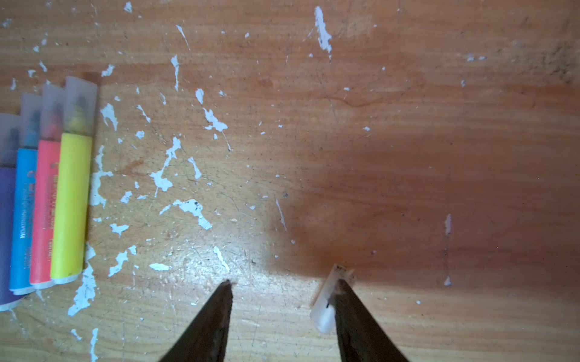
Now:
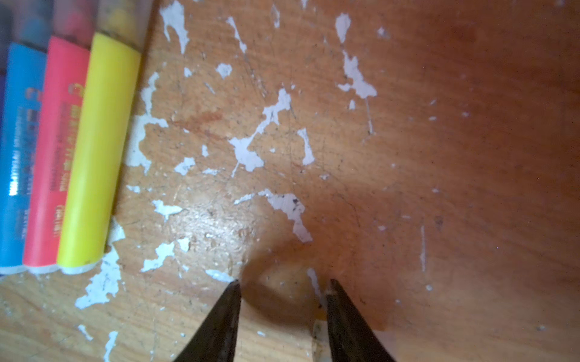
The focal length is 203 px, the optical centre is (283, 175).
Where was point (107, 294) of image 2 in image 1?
[88, 300]
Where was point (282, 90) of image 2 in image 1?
[174, 138]
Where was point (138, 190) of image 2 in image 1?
[100, 220]
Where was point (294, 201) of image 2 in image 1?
[195, 203]
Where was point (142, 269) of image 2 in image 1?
[109, 274]
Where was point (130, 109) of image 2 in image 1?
[89, 169]
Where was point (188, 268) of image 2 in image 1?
[138, 266]
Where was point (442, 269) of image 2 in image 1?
[297, 226]
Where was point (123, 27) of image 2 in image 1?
[77, 126]
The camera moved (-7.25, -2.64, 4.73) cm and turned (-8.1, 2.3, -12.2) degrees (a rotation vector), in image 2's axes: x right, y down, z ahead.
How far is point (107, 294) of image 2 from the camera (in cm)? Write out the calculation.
In image 1: (88, 300)
Lens distortion: small, but non-square pixels can throw off triangulation
Estimated depth ≈ 10.8 cm
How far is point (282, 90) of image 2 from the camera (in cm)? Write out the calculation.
In image 1: (174, 138)
Lens distortion: small, but non-square pixels can throw off triangulation
Estimated depth ≈ 8.6 cm
